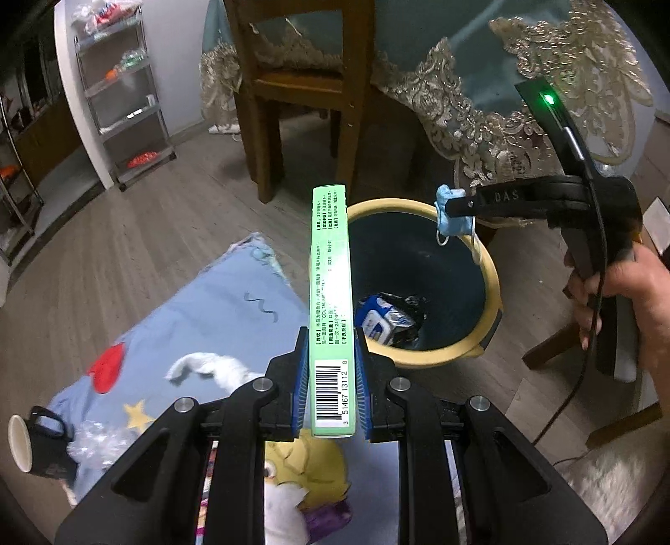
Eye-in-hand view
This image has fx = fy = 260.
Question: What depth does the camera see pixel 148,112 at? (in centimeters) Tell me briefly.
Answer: I'd say 77.5 centimetres.

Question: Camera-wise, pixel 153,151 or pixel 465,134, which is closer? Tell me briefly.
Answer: pixel 465,134

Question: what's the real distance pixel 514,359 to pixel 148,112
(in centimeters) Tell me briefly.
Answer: About 162.6 centimetres apart.

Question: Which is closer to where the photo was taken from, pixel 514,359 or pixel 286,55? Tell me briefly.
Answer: Pixel 286,55, I think.

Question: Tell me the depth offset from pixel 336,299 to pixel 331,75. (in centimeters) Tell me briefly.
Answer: Something like 28.8 centimetres.

